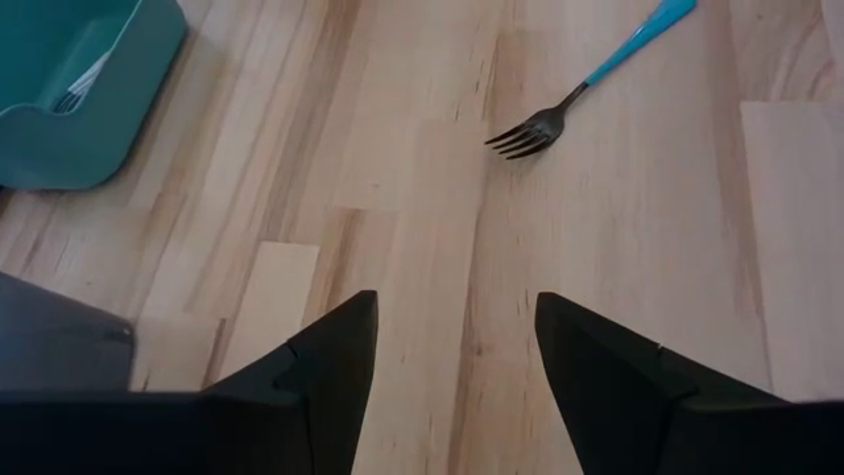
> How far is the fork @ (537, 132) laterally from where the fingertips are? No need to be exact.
56 mm to the right.
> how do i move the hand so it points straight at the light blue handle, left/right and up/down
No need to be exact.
About 125 mm to the right and 85 mm up.
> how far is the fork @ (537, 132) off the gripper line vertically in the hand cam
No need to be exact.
The fork @ (537, 132) is 30 mm up.
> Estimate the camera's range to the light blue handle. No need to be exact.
It's about 263 mm away.
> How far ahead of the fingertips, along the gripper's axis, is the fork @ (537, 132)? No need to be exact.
Approx. 164 mm.
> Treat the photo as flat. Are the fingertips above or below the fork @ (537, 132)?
In the photo, the fingertips are below the fork @ (537, 132).
